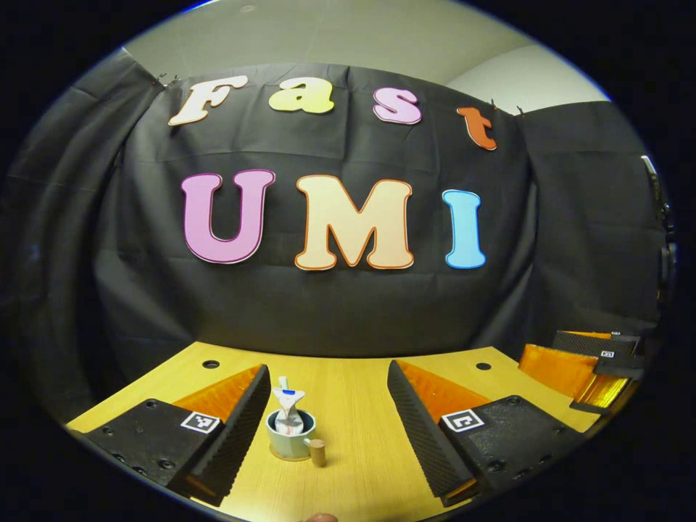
### Depth to the tabletop at column 360, row 435, please.
31.9 centimetres

### Give me the direct distance from the surface at column 214, row 113 to the tabletop at column 360, row 435.
114.2 centimetres

### Depth reading at the surface at column 409, row 301?
67.4 centimetres

### Which sits closer to the camera, the surface at column 481, row 137 or the surface at column 214, row 113, in this frame?
The surface at column 214, row 113

### how far away is the surface at column 528, row 264 from the surface at column 258, row 315
99.8 centimetres

